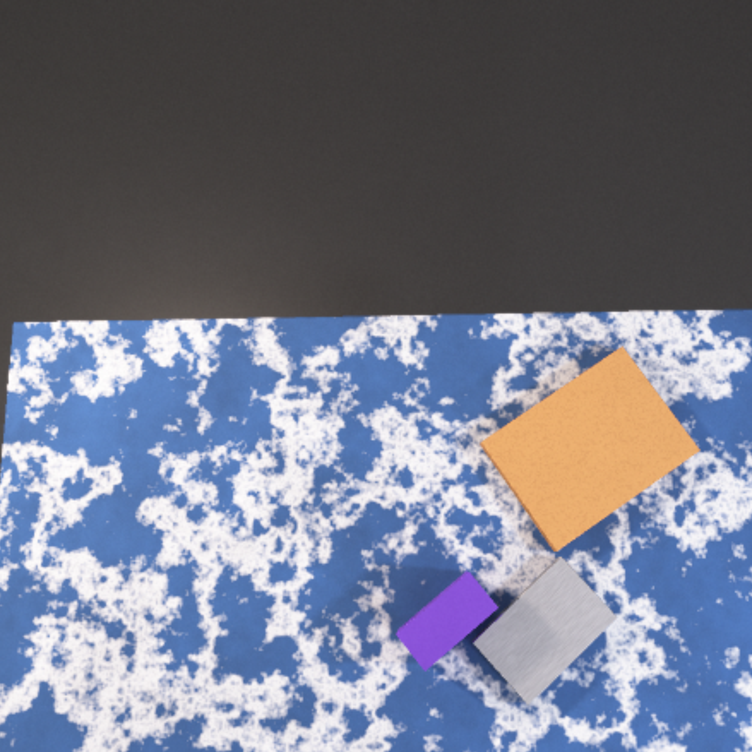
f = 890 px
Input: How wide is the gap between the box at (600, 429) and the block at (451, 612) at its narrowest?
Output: Around 8.4 cm
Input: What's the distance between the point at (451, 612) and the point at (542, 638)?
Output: Around 10.7 cm
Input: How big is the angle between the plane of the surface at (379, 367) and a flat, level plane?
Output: Around 0°
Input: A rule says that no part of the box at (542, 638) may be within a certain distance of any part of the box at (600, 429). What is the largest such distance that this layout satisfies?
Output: Around 0.7 cm
